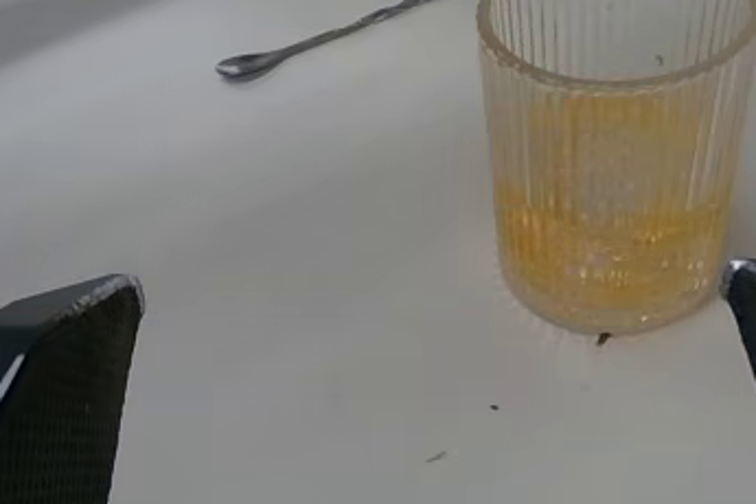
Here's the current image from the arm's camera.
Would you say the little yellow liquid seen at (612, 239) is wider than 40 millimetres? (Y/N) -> Y
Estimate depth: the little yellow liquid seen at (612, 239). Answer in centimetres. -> roughly 23.6 centimetres
